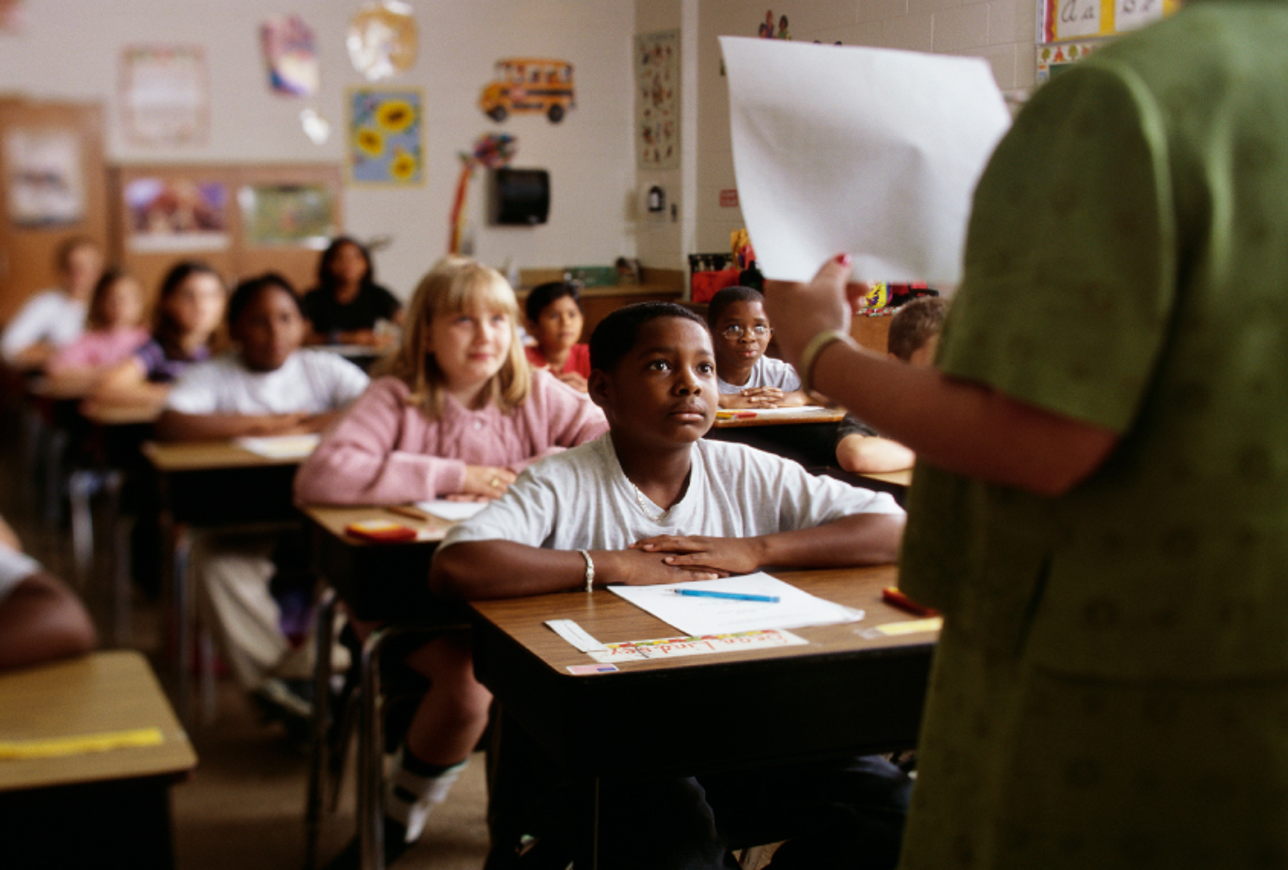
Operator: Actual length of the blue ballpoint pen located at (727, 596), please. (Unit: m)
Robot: about 0.13 m
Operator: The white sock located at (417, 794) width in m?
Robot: about 0.08 m
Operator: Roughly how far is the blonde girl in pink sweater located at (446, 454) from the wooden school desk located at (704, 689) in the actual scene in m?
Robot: about 1.41 m
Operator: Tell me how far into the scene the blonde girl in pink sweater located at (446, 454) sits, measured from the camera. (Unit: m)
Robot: about 3.58 m
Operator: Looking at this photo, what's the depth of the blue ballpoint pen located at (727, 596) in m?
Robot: about 2.50 m
